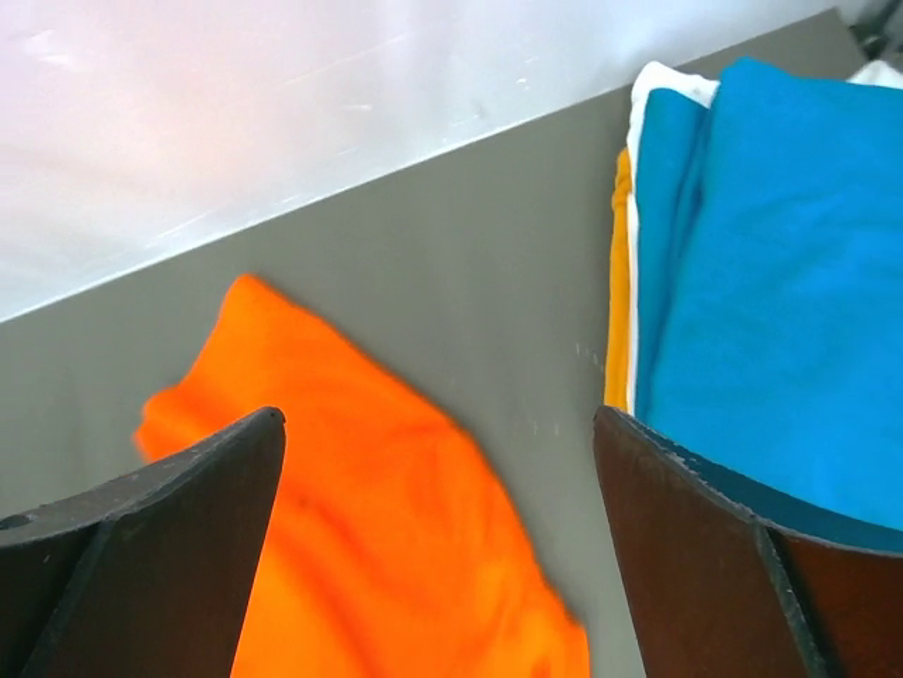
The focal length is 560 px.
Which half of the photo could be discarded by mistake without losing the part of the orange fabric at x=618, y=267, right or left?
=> left
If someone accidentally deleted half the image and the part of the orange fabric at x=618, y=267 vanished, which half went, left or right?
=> right
